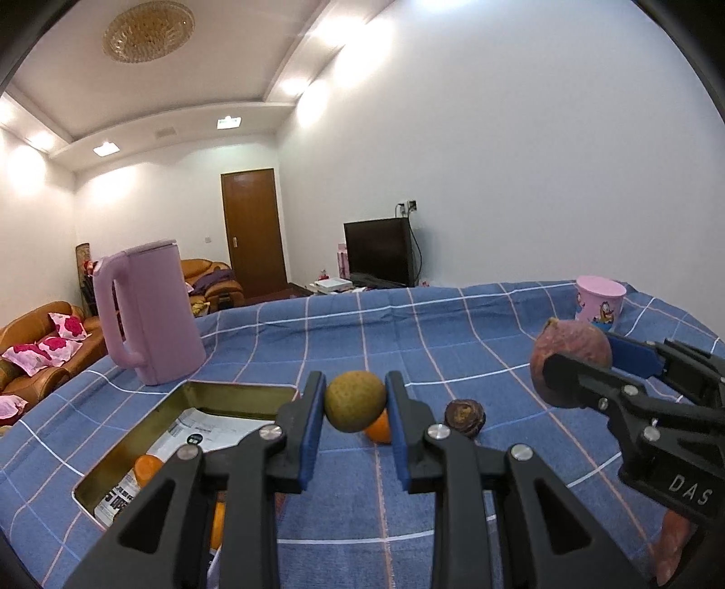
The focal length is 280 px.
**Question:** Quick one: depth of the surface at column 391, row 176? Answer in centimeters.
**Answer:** 180.2

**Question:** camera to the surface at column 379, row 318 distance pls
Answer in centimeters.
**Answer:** 44.4

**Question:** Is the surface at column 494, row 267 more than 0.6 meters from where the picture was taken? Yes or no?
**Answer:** yes

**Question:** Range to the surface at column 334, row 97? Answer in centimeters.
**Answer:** 213.0

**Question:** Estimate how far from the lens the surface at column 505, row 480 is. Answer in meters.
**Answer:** 0.060

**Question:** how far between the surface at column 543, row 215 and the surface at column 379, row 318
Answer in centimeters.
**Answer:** 103.0

